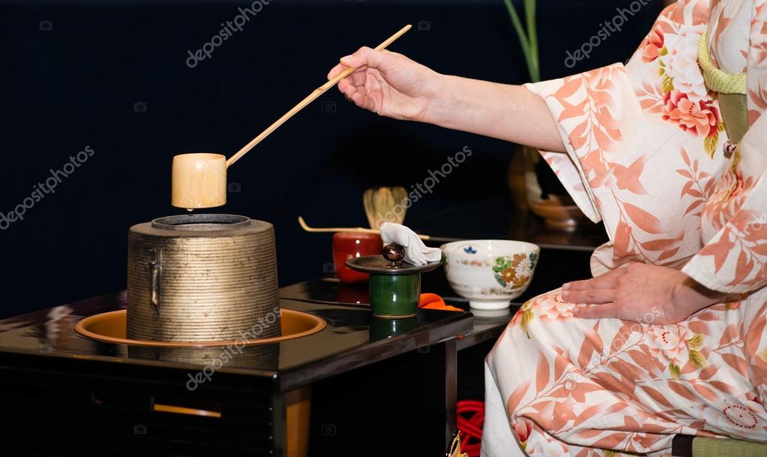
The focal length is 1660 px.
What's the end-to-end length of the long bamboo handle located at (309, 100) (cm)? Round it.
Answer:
25 cm
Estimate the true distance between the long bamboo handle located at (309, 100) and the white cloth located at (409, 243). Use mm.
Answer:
217 mm
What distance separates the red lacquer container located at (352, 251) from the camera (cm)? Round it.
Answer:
223 cm
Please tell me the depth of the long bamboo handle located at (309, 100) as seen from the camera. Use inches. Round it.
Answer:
72 in
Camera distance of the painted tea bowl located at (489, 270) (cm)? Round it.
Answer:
214 cm
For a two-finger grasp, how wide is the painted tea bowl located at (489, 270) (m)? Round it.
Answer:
0.12 m
